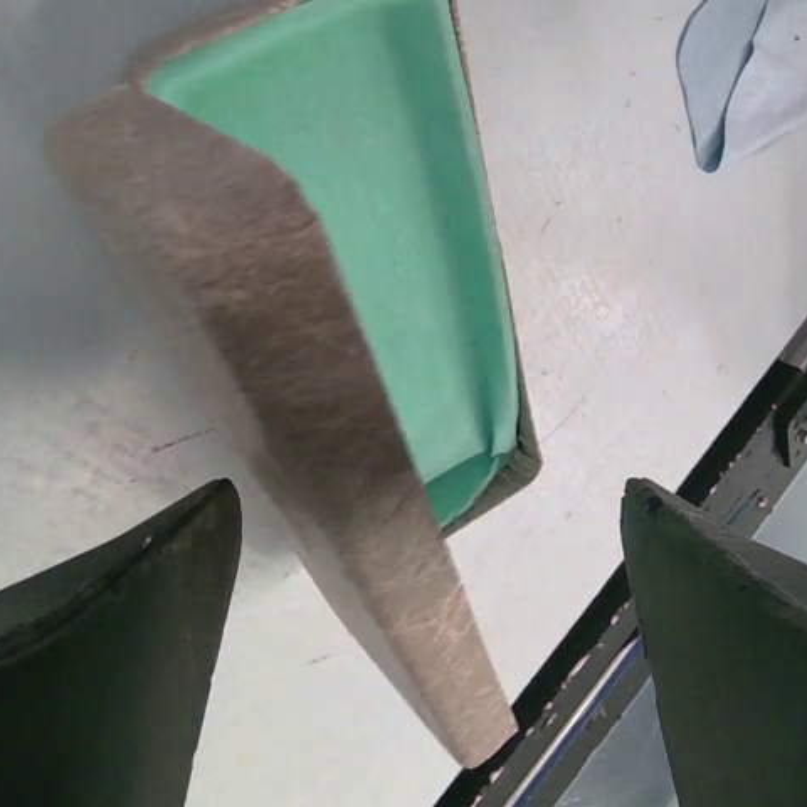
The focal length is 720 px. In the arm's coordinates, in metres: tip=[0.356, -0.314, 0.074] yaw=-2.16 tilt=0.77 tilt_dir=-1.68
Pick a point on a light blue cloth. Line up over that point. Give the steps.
Light blue cloth: at (777, 58)
Going straight down, the gripper lands at: (279, 383)
Offset right in the picture ≈ 0.227 m
Offset up in the picture ≈ 0.062 m
Picture right, in the arm's axes = (cos(yaw), sin(yaw)) = (cos(-2.16), sin(-2.16)) = (-0.556, -0.831)
Picture up, in the arm's axes = (-sin(yaw), cos(yaw)) = (0.831, -0.556)
Move = offset right × picture right + offset up × picture up = 0.227 × (-0.556, -0.831) + 0.062 × (0.831, -0.556) = (-0.075, -0.223) m
Target = tip + move = (0.356, -0.314) + (-0.075, -0.223) = (0.281, -0.537) m
Length of the move = √((-0.075)² + (-0.223)²) = 0.235 m
Lined up to begin with (within 0.02 m)? 0.235 ≥ 0.02, so no
